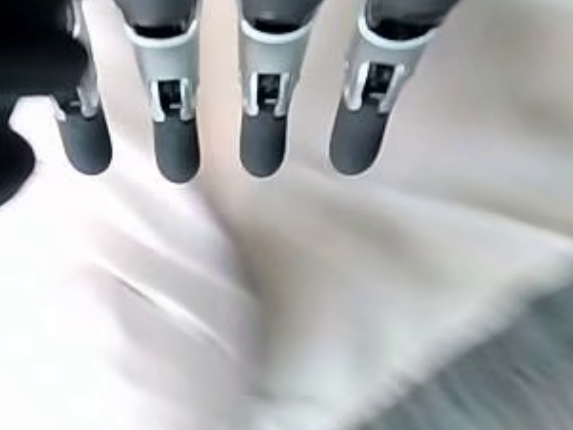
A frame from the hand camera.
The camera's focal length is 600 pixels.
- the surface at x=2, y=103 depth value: 53 millimeters
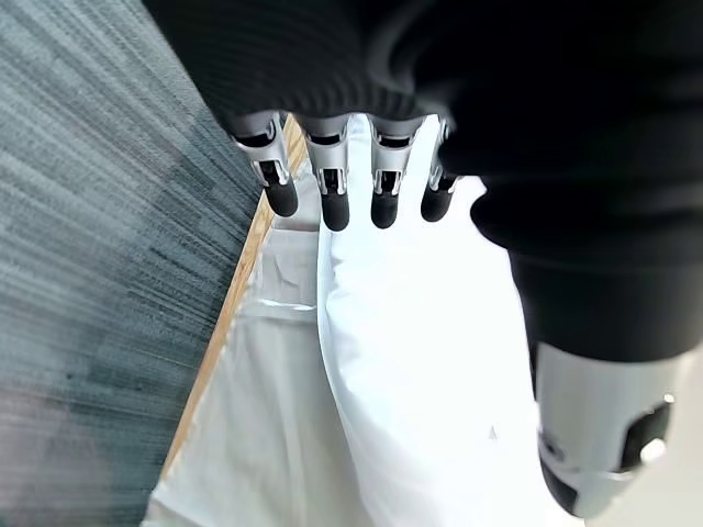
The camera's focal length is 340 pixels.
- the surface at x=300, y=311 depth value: 411 millimeters
